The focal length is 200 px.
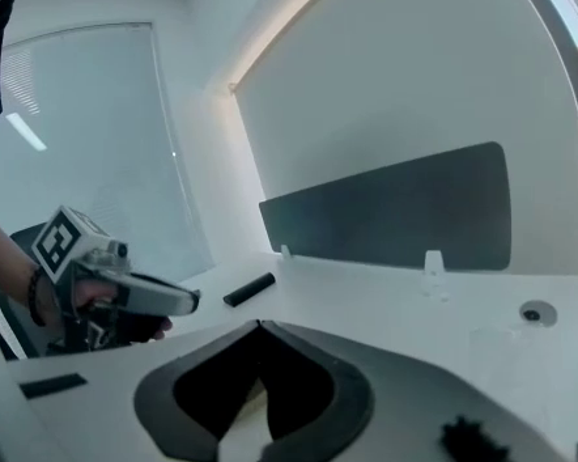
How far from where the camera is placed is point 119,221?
0.720 m

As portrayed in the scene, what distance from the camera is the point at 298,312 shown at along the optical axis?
0.432 m

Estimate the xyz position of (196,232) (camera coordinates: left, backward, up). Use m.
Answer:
(0.459, -0.926, -0.009)

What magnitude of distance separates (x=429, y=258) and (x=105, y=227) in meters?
1.173

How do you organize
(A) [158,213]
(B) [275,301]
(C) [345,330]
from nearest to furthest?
(C) [345,330] → (B) [275,301] → (A) [158,213]

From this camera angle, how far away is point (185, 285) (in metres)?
0.769

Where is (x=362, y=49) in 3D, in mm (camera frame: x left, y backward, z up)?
(-241, -457, 538)

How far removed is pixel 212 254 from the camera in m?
0.969

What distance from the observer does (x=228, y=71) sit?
837mm

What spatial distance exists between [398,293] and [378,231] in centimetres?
15.9

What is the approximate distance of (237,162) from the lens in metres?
1.044

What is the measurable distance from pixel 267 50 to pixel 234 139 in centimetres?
49.8

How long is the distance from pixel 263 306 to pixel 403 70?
0.732 metres

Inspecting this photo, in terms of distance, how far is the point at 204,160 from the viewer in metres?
0.945

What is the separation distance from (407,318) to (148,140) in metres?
1.184

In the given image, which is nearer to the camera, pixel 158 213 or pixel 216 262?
pixel 158 213

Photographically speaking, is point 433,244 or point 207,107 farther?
point 207,107

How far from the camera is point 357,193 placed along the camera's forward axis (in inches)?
19.17

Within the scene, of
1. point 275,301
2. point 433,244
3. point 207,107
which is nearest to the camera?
point 433,244

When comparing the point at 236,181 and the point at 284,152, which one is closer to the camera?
the point at 284,152

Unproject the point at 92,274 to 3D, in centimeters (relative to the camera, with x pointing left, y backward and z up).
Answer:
(19.1, -13.8, -4.6)

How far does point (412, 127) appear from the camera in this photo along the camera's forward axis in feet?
1.531

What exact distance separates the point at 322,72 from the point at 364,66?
0.161 meters
